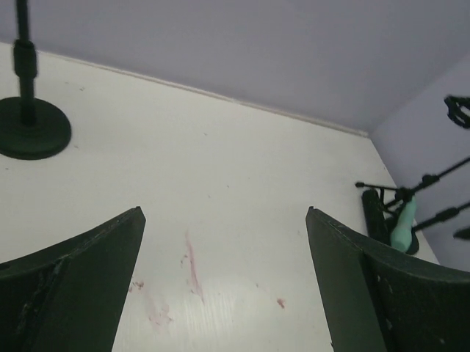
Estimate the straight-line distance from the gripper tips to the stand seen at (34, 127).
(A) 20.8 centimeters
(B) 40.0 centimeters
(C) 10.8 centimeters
B

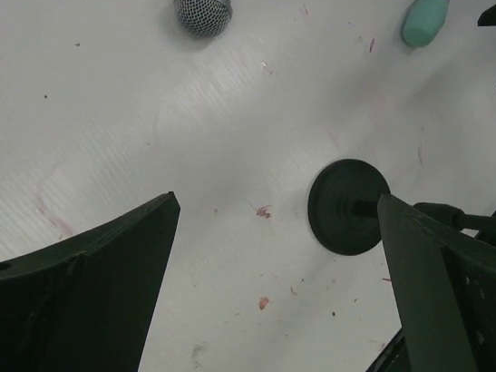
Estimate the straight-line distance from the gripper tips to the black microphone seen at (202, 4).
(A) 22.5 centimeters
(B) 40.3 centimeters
A

